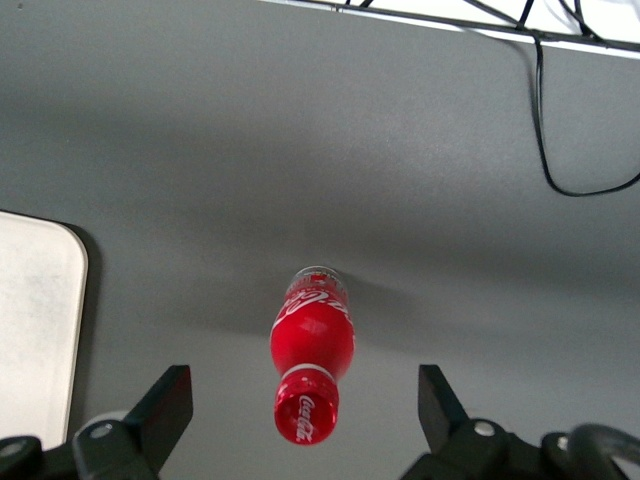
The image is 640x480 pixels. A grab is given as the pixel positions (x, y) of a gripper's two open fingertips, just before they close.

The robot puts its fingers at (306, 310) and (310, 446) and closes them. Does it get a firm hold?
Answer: Yes

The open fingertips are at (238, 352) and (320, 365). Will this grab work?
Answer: No

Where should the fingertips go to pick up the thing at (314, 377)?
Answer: [[257, 375], [358, 385]]

